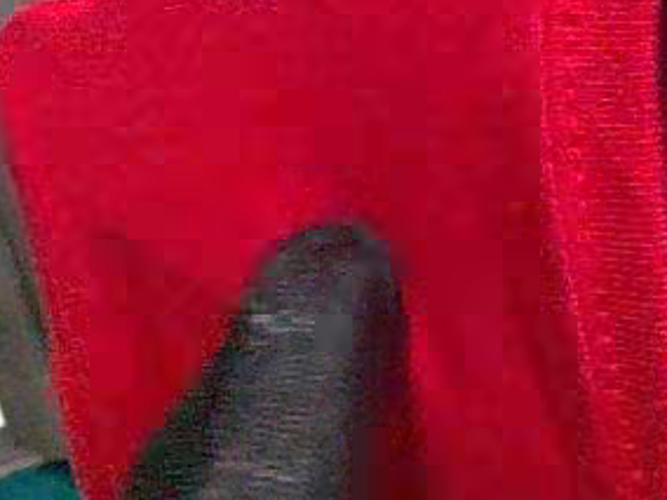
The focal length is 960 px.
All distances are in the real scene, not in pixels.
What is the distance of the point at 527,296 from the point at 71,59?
0.230 feet

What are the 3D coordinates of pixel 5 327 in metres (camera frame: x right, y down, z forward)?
(-0.440, 0.103, 1.345)

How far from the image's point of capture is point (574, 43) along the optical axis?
0.081 metres

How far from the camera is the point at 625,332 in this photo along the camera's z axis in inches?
3.21

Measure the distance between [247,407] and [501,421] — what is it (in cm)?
4.0

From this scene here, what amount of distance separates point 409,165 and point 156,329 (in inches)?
1.93

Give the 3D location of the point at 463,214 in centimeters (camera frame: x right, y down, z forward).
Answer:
(1.3, -0.4, 9.5)

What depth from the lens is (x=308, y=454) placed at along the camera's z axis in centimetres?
6.4

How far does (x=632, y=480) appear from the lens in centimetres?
8.5

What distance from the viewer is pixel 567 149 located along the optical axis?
0.269 ft

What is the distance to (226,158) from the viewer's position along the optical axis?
0.116 metres

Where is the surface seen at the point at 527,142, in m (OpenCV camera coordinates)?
(0.018, -0.010, 0.085)

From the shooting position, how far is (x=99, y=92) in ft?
0.409

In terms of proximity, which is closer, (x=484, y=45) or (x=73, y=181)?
(x=484, y=45)

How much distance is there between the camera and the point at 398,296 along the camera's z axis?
0.099 m

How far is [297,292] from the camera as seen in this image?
0.085m

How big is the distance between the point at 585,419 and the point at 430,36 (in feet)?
0.130

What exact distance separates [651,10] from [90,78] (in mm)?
75

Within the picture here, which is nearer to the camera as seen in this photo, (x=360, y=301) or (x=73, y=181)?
(x=360, y=301)

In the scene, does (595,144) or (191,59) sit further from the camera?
(191,59)
